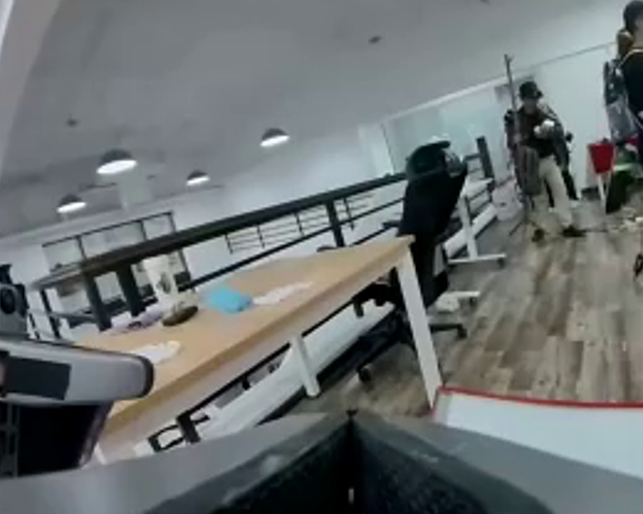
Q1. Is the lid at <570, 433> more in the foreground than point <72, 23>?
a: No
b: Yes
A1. b

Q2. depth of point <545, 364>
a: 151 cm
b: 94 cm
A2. a

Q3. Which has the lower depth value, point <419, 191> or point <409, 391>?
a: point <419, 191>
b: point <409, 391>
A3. a

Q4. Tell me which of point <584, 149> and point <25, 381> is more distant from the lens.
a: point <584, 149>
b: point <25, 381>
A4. a

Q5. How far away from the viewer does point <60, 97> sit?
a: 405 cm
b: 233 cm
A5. a

